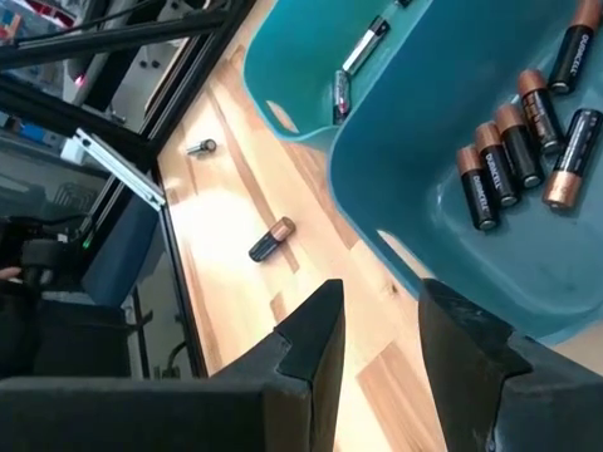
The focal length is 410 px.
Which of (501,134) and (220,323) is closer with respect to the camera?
(501,134)

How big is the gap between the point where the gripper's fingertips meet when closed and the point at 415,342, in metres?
0.143

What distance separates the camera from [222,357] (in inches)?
14.52

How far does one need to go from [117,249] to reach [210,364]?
13.71 inches

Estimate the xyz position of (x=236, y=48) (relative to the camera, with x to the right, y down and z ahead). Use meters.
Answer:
(-0.084, -0.234, 0.550)

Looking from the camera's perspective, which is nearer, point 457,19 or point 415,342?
point 457,19

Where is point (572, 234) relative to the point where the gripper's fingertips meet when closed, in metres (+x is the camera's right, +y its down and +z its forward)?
(0.109, -0.016, 0.077)

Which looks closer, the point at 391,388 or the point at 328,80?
the point at 391,388

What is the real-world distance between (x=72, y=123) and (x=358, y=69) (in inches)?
16.40

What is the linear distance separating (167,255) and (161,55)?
43.3 cm

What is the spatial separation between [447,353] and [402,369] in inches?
6.73

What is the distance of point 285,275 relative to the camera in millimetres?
339

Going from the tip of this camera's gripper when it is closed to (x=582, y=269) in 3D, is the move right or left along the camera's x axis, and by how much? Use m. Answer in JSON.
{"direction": "right", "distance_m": 0.109}

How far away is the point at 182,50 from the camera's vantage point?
647mm

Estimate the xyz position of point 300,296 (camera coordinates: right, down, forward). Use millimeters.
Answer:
(0, 55, 317)

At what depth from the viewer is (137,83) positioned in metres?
0.835

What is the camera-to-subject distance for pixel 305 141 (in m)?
0.242

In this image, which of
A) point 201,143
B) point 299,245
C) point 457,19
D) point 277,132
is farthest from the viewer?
point 201,143

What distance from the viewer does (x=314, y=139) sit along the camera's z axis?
0.240m

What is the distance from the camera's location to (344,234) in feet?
0.993

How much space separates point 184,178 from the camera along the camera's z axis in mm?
550

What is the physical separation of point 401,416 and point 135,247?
0.481 m

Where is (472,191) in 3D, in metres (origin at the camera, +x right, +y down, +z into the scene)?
(0.094, -0.019, 0.216)

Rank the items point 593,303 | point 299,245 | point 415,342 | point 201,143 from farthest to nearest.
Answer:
point 201,143 → point 299,245 → point 415,342 → point 593,303

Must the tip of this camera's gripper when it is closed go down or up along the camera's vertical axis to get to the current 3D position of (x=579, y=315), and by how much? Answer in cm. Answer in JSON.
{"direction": "down", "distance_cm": 2.0}

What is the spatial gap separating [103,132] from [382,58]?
0.434 metres

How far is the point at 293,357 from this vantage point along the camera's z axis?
66mm
